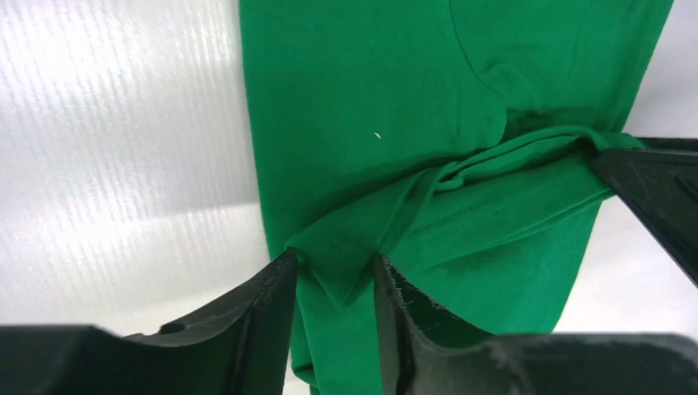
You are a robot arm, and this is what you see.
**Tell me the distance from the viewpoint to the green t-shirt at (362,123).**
About 155 mm.

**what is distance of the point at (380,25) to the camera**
About 140 mm.

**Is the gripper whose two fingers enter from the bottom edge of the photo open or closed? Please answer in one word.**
Open

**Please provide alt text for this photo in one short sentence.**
Black robotic grippers handle a piece of green fabric on a pale surface.

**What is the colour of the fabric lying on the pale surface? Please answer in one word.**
Green

